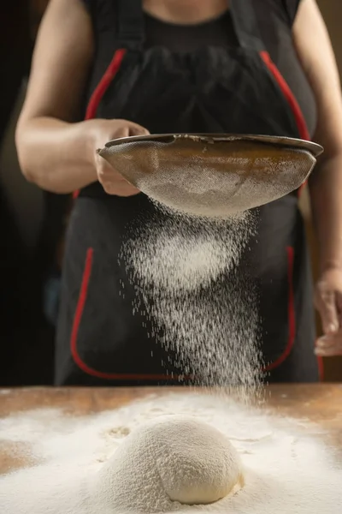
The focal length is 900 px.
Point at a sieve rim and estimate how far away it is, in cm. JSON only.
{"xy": [221, 138], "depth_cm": 89.4}
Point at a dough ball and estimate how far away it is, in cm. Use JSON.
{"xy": [168, 467], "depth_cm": 91.3}
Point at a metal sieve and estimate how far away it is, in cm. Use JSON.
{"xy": [213, 170], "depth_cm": 92.7}
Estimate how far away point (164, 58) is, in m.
1.254
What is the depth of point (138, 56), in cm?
125.6
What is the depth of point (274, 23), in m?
1.313
